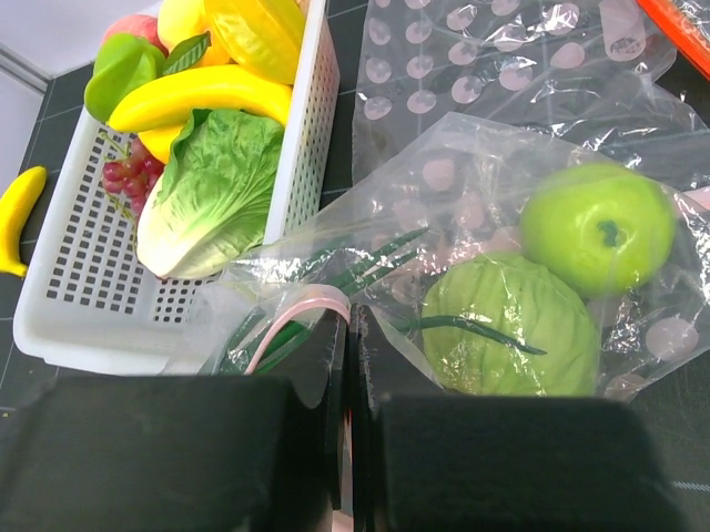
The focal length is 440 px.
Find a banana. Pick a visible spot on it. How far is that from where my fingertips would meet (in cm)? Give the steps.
Where the fingertips would meet: pixel (348, 317), depth ≈ 14.9 cm
Banana: pixel (18, 200), depth ≈ 58.9 cm
Forward = object depth - fingertip depth = 58.9 - 14.9 = 44.0 cm
Right of the fingertips ≈ -46.1 cm
Down from the fingertips ≈ -10.8 cm
Total distance = √(forward² + right² + down²) = √(44.0² + (-46.1)² + (-10.8)²) = 64.6 cm
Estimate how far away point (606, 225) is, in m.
0.24
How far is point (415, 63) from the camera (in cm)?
39.8
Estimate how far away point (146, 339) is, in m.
0.39
